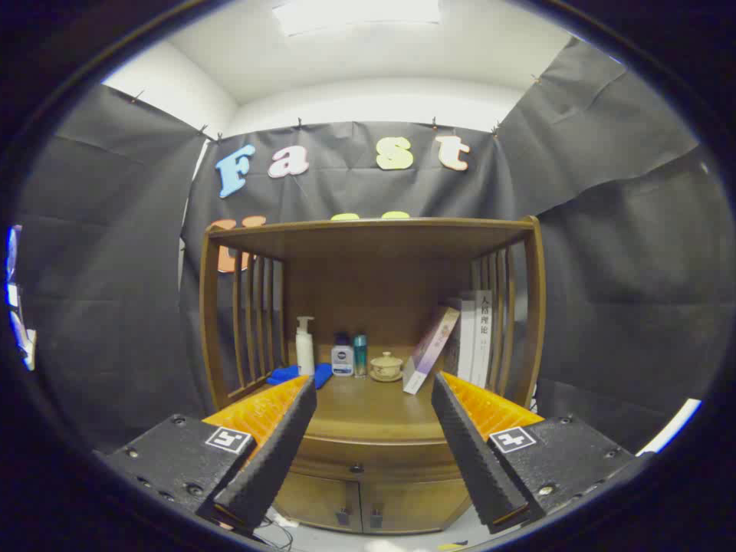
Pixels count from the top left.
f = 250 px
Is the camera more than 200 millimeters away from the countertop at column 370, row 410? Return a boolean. true
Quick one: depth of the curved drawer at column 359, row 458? 29 centimeters
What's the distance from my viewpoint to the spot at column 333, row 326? 68 centimeters
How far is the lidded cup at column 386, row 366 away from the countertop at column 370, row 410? 16 centimeters
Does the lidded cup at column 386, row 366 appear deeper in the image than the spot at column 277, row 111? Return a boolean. false
